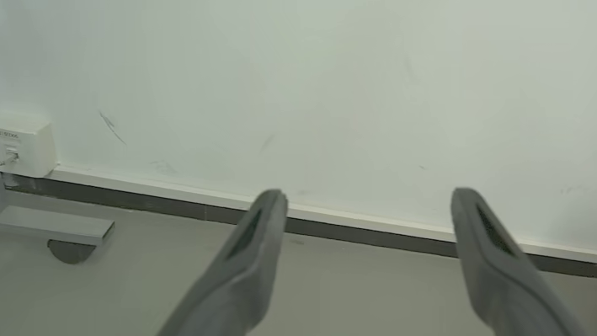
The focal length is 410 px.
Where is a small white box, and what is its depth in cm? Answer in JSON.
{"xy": [22, 143], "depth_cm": 63.5}
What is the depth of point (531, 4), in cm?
57.9
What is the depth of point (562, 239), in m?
0.815
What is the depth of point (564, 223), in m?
0.794
